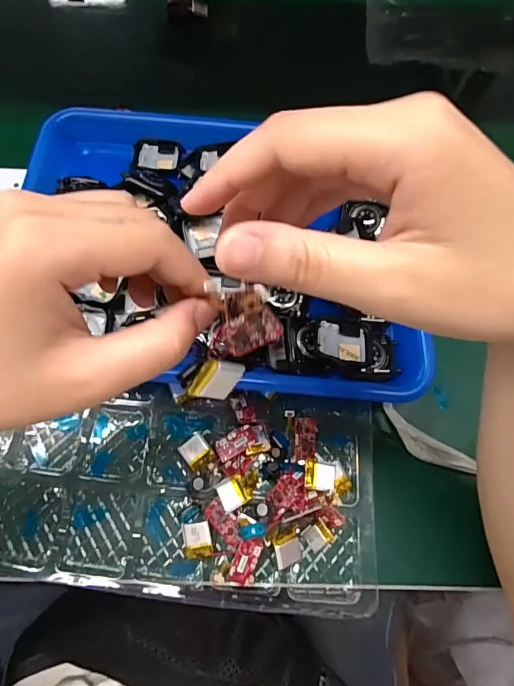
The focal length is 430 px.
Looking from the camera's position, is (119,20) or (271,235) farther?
(119,20)

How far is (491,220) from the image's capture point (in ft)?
0.392

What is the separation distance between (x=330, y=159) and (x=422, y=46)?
76.2 cm

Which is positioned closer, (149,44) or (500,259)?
(500,259)

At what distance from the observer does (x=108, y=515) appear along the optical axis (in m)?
0.299

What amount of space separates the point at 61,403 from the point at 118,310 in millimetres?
53

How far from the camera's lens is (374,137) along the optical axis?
0.372 feet

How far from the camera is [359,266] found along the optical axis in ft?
0.410

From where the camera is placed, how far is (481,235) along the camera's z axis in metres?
0.120

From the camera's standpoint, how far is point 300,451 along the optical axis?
316 mm

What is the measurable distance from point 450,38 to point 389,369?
25.07 inches

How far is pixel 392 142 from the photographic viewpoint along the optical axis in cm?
11.2

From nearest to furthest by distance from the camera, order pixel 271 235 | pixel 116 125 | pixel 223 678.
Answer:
pixel 271 235, pixel 223 678, pixel 116 125

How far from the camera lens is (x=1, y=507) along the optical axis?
293 millimetres

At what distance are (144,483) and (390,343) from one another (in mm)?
203

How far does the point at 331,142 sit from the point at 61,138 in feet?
1.092

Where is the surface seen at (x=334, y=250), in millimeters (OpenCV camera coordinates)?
(22, -27, 124)

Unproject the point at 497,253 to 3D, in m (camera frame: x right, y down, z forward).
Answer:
(0.067, -0.026, 0.122)

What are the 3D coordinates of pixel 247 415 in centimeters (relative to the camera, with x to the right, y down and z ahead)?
(-0.8, 4.9, 31.4)

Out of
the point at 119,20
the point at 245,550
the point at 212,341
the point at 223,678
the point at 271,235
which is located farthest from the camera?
the point at 119,20

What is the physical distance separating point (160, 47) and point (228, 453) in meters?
0.977

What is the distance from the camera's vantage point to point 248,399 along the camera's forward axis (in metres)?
0.322

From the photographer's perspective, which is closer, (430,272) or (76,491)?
(430,272)
